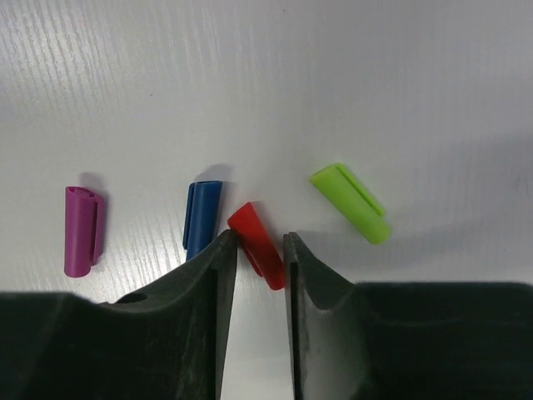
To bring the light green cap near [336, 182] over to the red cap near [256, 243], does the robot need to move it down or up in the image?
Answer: down
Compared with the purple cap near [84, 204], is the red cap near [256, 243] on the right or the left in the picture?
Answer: right
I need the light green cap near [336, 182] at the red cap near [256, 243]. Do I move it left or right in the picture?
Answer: left
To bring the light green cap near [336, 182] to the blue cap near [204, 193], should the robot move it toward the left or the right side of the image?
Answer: left
